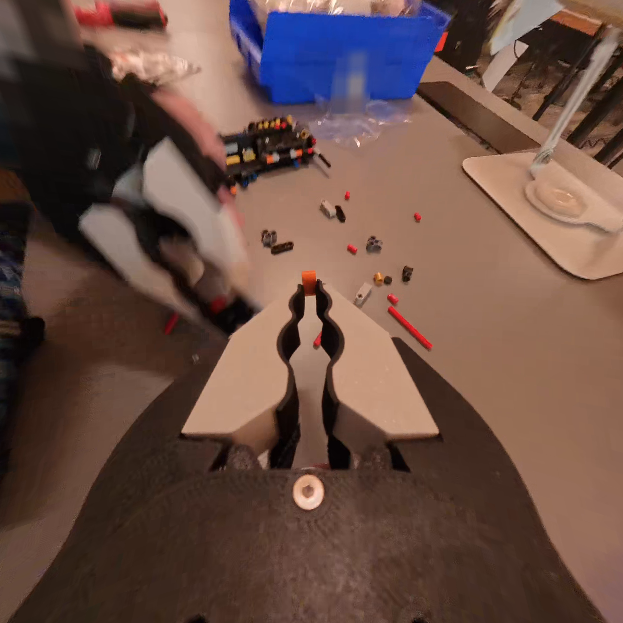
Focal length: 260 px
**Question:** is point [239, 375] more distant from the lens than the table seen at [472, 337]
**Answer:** Nope

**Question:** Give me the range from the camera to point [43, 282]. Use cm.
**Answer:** I'd say 21.1 centimetres.

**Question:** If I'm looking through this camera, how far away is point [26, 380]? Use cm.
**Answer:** Maybe 17.3 centimetres.

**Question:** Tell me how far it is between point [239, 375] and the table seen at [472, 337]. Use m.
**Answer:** I'd say 0.219 metres.

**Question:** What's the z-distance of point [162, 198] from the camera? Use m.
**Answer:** Estimated at 0.139 metres.

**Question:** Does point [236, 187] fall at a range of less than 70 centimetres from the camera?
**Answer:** Yep

